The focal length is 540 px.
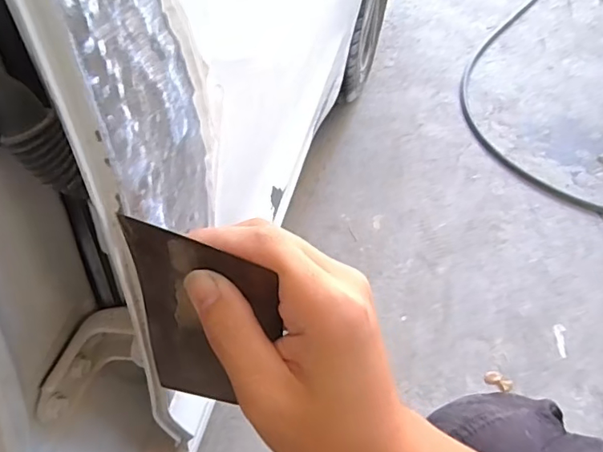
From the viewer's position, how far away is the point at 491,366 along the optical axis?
95.8 centimetres

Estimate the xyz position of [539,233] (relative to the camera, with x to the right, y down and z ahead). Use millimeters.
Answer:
(478, 15, 1152)

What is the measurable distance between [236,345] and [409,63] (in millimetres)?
1402

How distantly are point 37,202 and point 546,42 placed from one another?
1638 mm

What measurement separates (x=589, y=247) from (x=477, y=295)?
0.275m

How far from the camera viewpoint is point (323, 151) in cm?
126.1

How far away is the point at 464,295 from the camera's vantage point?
1047mm

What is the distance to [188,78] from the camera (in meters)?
0.247

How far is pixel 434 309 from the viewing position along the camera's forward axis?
1.019 m

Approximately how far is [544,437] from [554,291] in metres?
0.744

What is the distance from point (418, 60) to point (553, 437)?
4.184 feet

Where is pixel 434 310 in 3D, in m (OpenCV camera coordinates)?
(0.239, 0.155, 1.019)

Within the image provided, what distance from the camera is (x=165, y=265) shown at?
0.777 ft

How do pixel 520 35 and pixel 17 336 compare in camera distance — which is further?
pixel 520 35

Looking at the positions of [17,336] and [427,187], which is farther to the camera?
[427,187]

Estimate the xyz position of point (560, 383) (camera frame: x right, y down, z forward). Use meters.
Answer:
(0.427, 0.262, 0.950)

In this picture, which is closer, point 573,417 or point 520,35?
point 573,417

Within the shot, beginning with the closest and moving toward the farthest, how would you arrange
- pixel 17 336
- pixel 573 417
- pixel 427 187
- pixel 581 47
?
1. pixel 17 336
2. pixel 573 417
3. pixel 427 187
4. pixel 581 47

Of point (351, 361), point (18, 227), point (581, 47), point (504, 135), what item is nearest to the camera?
point (351, 361)

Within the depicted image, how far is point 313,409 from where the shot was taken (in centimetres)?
21.9

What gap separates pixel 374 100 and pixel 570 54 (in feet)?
1.986

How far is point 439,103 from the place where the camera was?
1377 mm

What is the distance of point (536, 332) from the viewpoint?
1.007 m
